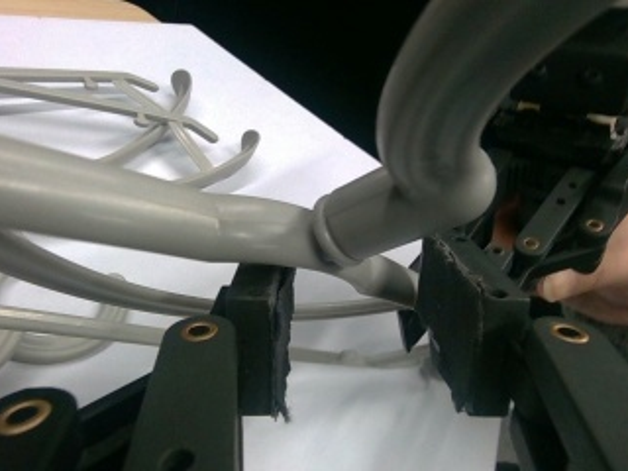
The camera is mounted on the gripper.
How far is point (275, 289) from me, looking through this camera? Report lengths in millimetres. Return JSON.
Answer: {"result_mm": 82}
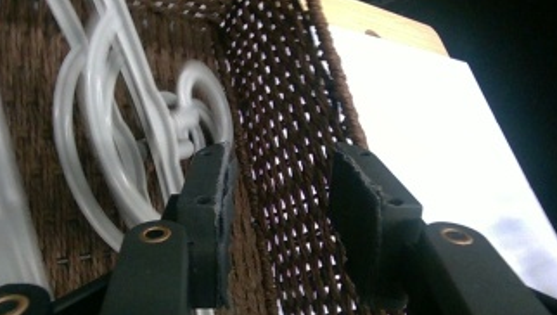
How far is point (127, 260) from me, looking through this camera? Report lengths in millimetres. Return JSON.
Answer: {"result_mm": 62}
